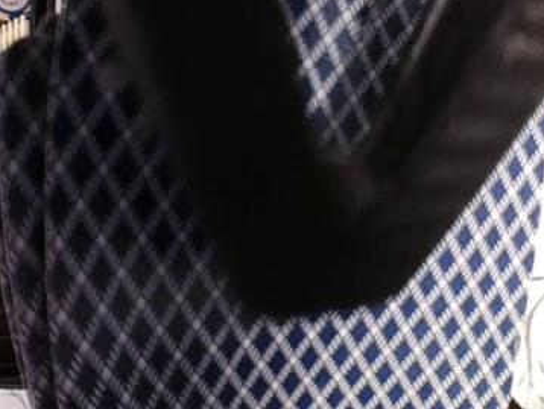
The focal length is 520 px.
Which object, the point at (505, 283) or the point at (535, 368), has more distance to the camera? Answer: The point at (535, 368)
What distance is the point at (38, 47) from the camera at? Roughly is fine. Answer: 0.04 m
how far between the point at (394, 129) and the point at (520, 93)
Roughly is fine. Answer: 0.01 m
